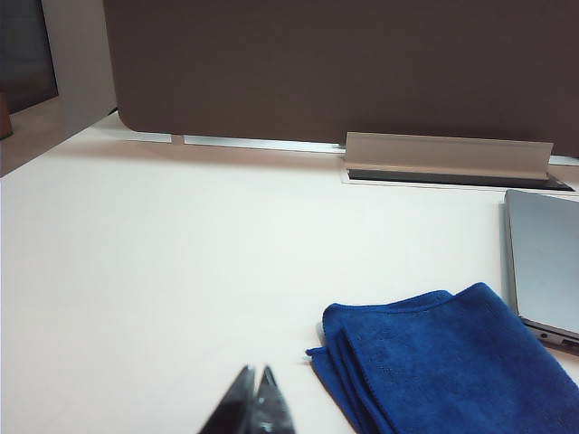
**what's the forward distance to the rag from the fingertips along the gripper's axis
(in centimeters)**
15

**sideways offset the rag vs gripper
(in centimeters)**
12 to the right

